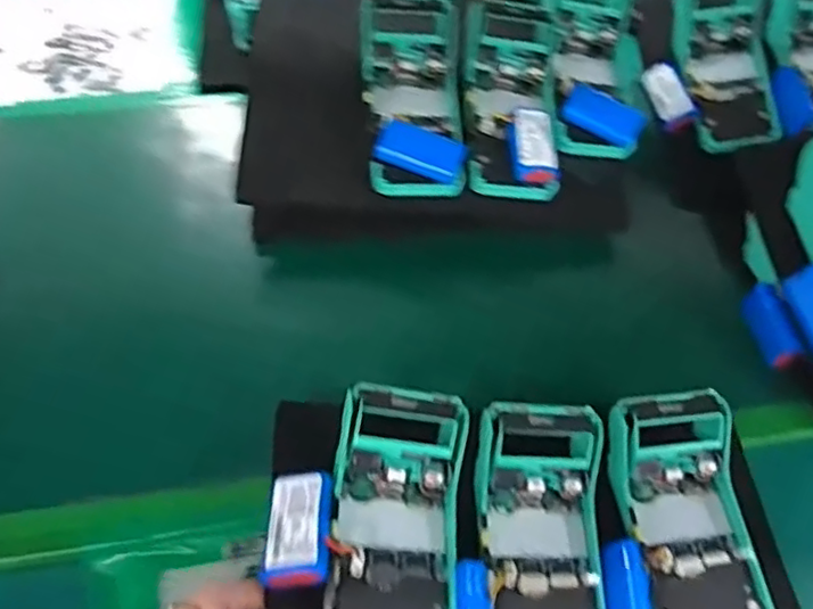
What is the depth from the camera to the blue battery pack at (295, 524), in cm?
39.7
